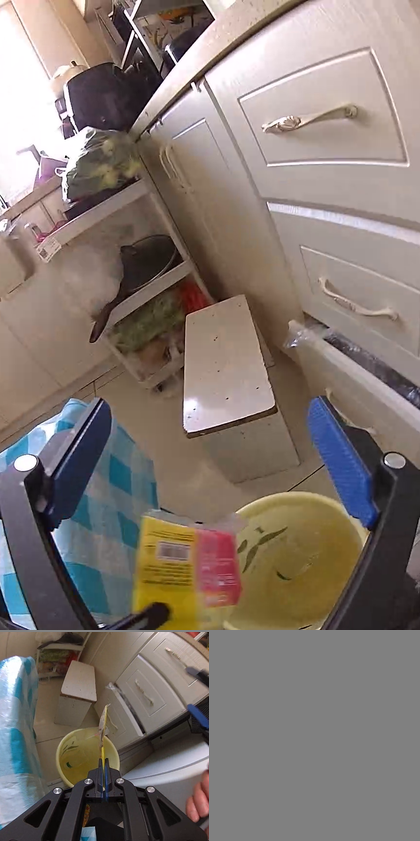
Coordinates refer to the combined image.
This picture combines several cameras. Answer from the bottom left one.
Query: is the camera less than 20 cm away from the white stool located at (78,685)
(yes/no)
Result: No.
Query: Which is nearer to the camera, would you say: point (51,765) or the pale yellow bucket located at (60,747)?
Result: pale yellow bucket located at (60,747)
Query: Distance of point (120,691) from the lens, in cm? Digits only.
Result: 47.3
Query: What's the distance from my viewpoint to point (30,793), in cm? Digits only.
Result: 6.9
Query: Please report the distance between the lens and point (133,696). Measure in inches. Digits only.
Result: 16.9
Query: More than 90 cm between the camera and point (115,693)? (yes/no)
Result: No.
